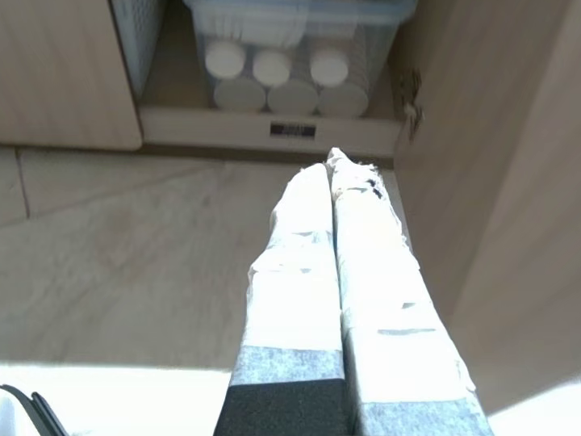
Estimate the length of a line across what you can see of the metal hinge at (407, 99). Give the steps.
Physical size ≈ 10.6 cm
Opposite edges: (406, 72), (411, 141)
Apparent size = √((411 − 406)² + (141 − 72)²) = 69 px
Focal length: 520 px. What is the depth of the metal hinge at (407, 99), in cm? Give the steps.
Distance from the camera = focal length × physical size / apparent size = 520 × 10.6 / 69 = 79.9 cm
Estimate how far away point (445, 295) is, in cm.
63.8
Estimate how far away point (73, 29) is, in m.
0.63
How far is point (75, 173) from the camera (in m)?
0.86
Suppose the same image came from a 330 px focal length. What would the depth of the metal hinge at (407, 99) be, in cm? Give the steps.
Distance from the camera = focal length × physical size / apparent size = 330 × 10.6 / 69 = 50.7 cm
